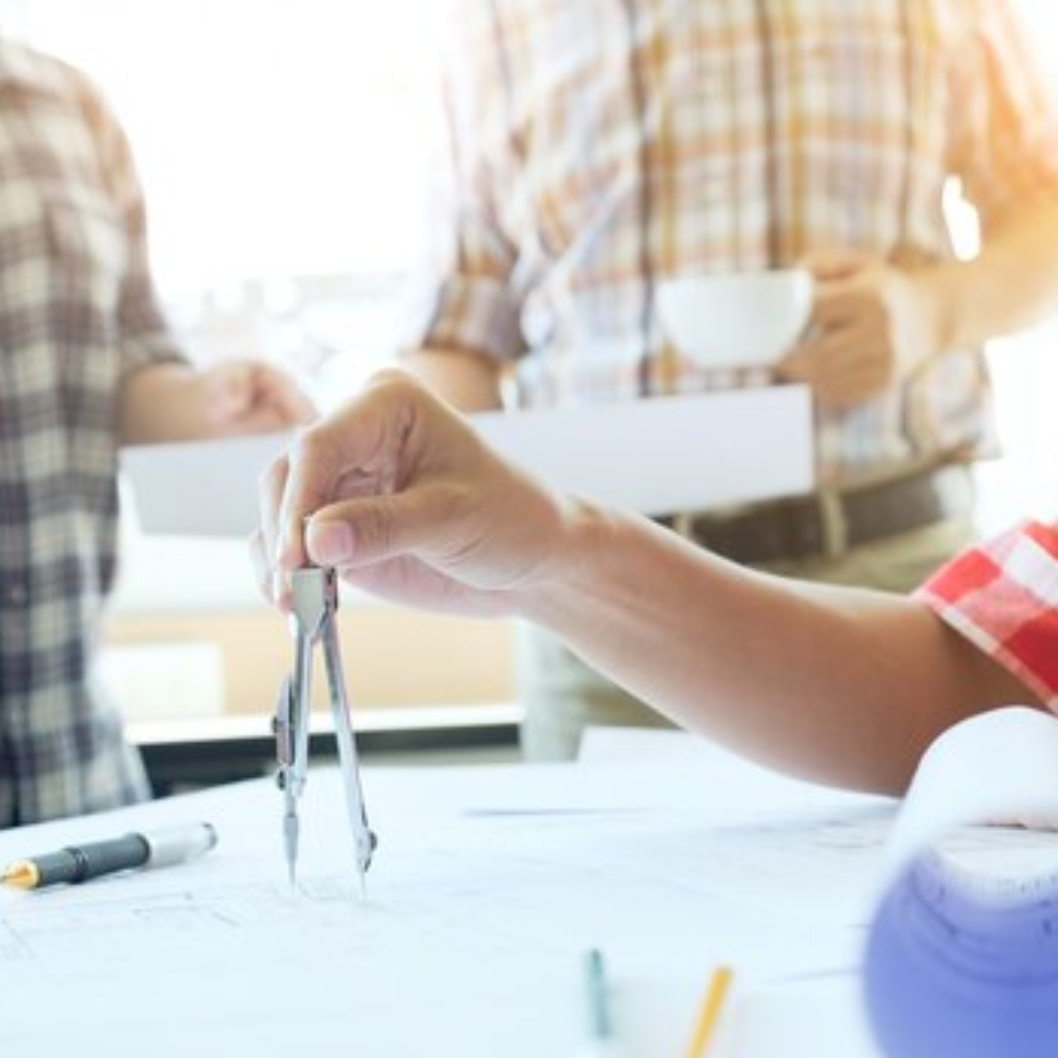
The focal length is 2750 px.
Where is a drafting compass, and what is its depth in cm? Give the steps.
Location: (302, 712)
Edges: (308, 570), (360, 892)
Span in pixels = sqrt((360 - 308)**2 + (892 - 570)**2) = 326 px
Physical span ~ 14.5 cm
Distance = focal length * physical span / span in pixels = 2750 * 14.5 / 326 = 122.3 cm
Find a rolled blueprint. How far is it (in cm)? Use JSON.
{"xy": [1047, 940], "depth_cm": 96.0}
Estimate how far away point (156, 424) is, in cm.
201.7
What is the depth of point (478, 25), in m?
2.029
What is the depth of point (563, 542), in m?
1.364
